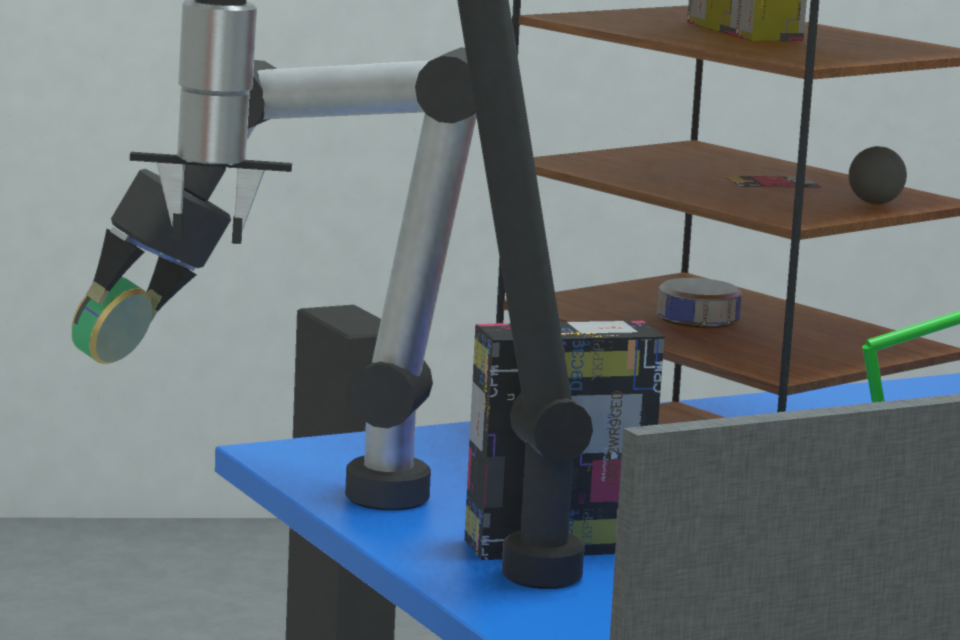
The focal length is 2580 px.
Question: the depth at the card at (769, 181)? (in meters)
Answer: Depth: 2.62 metres.

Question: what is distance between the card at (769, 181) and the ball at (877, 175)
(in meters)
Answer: They're about 0.15 metres apart.

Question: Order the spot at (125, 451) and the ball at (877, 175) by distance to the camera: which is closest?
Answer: Closer: the ball at (877, 175)

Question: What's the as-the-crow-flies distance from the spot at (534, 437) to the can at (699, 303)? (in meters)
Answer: Roughly 0.41 metres in a straight line.

